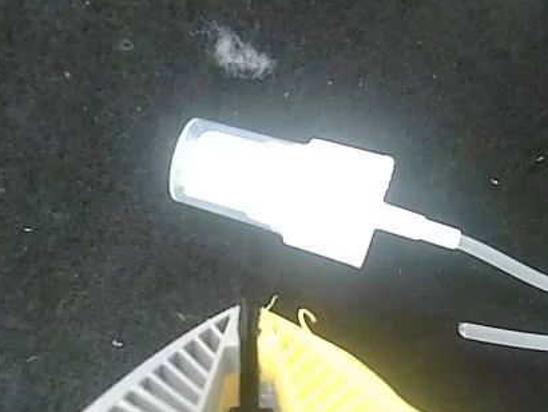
How far away does pixel 237,195 sit from the point where this was shot?
Options: 97 mm | 153 mm
Answer:
153 mm
Can you tell how far pixel 425,209 is from the camera?
Options: 234 mm | 149 mm | 95 mm
Answer:
149 mm
Need depth of pixel 370,149 from the camera.
Options: 235 mm | 361 mm | 152 mm
Answer:
152 mm
I'm wondering how far pixel 463,230 is from pixel 370,149.
Options: 14 mm | 31 mm
Answer:
31 mm
How far apart are pixel 425,209 and pixel 218,270 in real space, point to point?
Options: 26 mm | 54 mm
Answer:
54 mm
Does pixel 218,270 lie beyond 300 mm of the camera?
Options: No | Yes
Answer:
No
